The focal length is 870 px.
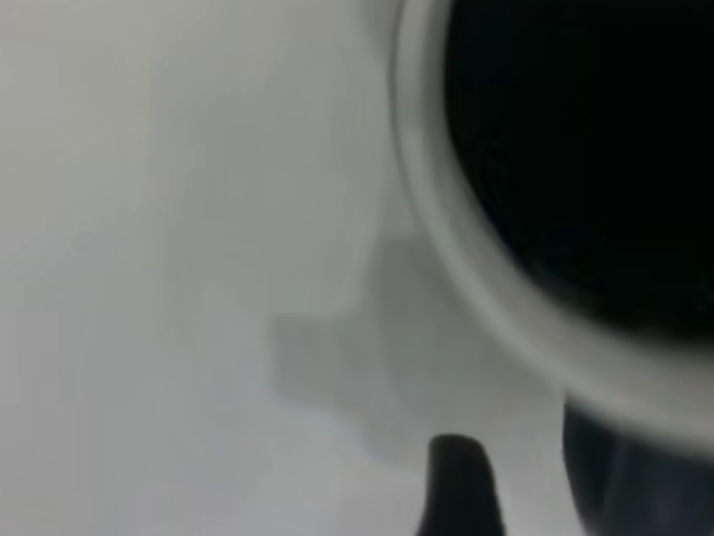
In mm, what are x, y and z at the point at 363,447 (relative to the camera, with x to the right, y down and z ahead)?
(2, 48, 231)

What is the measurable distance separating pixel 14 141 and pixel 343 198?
87mm

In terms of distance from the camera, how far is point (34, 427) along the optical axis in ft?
0.817

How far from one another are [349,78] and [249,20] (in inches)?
1.07

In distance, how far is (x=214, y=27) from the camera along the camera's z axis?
8.26 inches

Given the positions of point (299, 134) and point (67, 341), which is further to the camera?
point (67, 341)

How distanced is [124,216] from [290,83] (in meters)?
0.056

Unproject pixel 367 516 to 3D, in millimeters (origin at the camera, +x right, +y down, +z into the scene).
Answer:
(3, 68, 237)

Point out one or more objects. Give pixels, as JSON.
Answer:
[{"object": "handle", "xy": [645, 496]}]

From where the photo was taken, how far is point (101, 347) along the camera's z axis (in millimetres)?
237

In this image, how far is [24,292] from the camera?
0.238m

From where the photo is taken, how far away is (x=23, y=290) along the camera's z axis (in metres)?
0.238

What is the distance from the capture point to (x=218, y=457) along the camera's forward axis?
0.240 metres

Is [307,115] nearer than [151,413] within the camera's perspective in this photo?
Yes

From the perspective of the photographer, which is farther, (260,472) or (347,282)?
(260,472)

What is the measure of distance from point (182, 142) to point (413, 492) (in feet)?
0.360

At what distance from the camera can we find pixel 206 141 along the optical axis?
0.217 meters

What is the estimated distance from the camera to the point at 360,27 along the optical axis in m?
0.204
